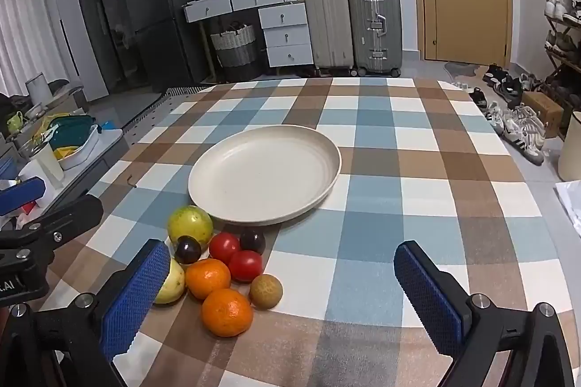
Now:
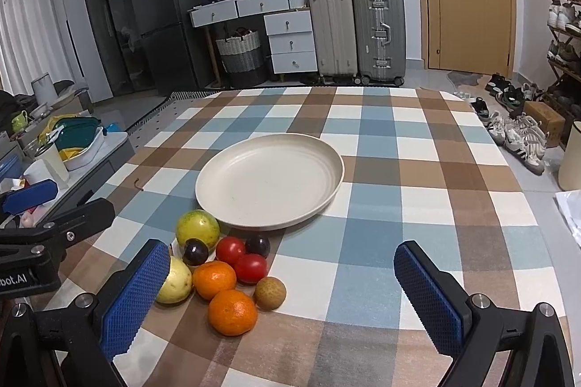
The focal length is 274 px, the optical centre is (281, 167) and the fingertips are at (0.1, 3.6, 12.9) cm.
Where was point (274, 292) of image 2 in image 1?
[269, 291]
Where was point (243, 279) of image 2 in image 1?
[238, 277]
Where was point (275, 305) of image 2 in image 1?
[271, 304]
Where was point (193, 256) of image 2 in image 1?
[185, 254]
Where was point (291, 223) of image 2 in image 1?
[287, 218]
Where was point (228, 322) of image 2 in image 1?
[222, 322]
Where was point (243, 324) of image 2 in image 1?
[237, 325]
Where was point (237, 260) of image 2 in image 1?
[231, 257]
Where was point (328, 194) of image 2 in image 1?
[325, 186]
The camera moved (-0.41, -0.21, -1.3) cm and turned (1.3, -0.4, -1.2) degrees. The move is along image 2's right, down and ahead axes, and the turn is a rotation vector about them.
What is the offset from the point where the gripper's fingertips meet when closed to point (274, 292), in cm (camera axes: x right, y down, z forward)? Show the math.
In image 1: (269, 291)
Lens distortion: small
Corrected for the turn = (269, 291) rotated by (-1.3, 0.4, 1.2) degrees = (268, 298)
Disparity in x = 268 - 274 = -6 px, too small to triangulate
Depth by eye: about 23.8 cm
Right of the camera: about -0.7 cm
Down from the camera: about 11.8 cm
Offset = (right, down, depth) - fingertips = (-0.7, 11.8, 23.8) - (0.1, 3.6, 12.9) = (-0.8, 8.2, 10.9) cm
Between the fingers? no
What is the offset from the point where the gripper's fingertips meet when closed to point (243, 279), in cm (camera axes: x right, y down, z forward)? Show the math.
In image 1: (238, 277)
Lens distortion: small
Corrected for the turn = (238, 277) rotated by (-1.3, 0.4, 1.2) degrees = (237, 283)
Disparity in x = 237 - 243 = -6 px, too small to triangulate
Depth by eye: about 26.5 cm
Right of the camera: about -4.0 cm
Down from the camera: about 11.6 cm
Offset = (right, down, depth) - fingertips = (-4.0, 11.6, 26.5) - (0.1, 3.6, 12.9) = (-4.1, 8.0, 13.6) cm
Between the fingers? no
